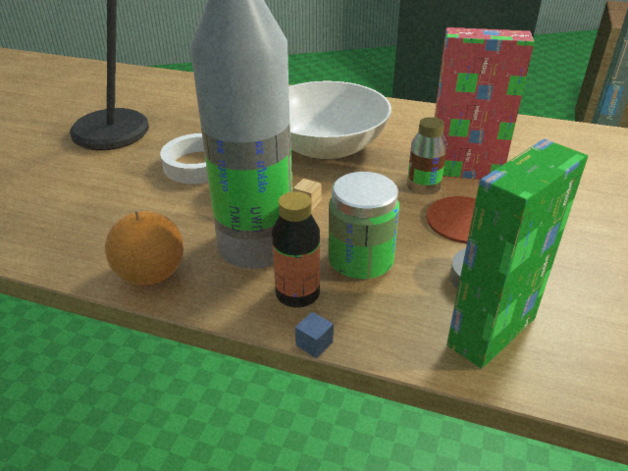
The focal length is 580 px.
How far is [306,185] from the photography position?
0.714 metres

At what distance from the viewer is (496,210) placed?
431 millimetres

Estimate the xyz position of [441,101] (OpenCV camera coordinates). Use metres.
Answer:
(0.157, -0.165, 0.714)

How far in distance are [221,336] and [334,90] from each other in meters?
0.476

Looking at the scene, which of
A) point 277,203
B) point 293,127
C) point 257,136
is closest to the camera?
point 257,136

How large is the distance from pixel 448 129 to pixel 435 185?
0.074 m

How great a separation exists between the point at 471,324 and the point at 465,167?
0.315m

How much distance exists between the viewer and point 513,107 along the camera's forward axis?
0.703 metres

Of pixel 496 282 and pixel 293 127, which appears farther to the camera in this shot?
pixel 293 127

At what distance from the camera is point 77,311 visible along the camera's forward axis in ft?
2.004

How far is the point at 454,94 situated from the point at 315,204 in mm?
216

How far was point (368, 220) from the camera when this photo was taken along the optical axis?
1.853 feet

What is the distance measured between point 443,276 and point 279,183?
0.202m

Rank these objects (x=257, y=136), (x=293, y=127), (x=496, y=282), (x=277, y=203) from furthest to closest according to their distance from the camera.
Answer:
1. (x=293, y=127)
2. (x=277, y=203)
3. (x=257, y=136)
4. (x=496, y=282)

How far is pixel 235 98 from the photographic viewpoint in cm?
50.8

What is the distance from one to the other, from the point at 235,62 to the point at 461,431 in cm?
130.2

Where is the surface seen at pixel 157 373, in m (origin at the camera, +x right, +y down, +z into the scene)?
(-0.455, 0.401, 1.666)

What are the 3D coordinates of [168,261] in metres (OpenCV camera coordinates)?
(-0.147, 0.026, 0.579)

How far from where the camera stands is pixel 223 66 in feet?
1.612

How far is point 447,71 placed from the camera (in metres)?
0.690

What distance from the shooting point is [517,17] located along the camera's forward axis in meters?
2.659

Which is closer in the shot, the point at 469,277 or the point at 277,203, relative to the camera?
the point at 469,277

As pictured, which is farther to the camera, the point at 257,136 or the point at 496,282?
the point at 257,136
